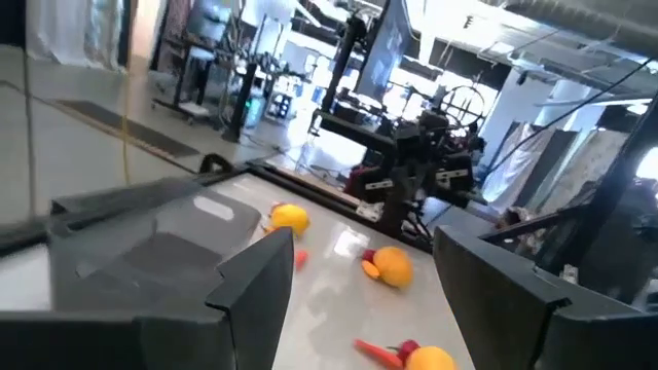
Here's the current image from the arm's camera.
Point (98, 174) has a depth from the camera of 2.34m.
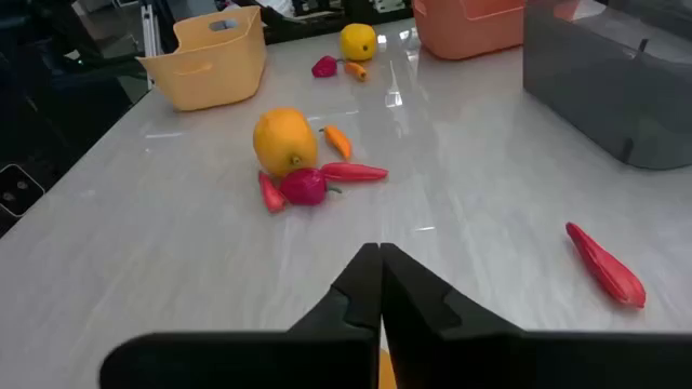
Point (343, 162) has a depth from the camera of 0.33m.
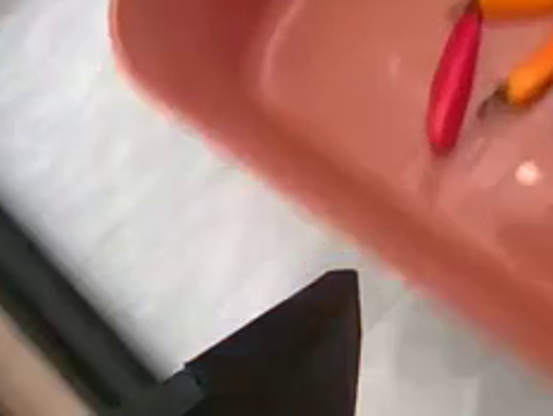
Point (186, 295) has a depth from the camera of 0.31m.
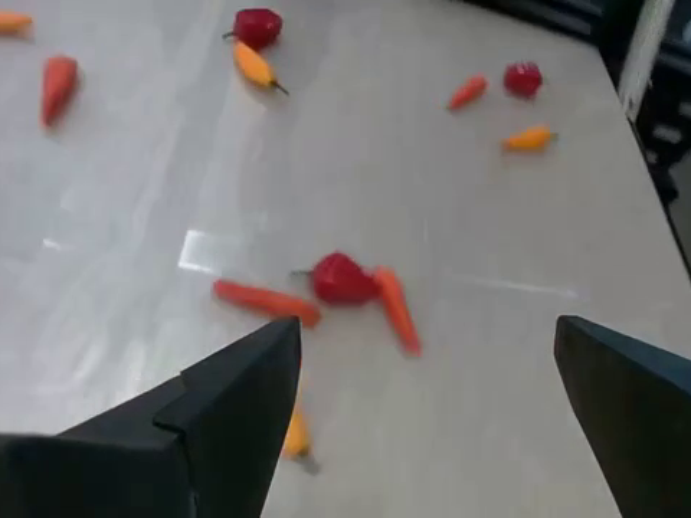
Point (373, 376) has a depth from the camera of 0.25m.
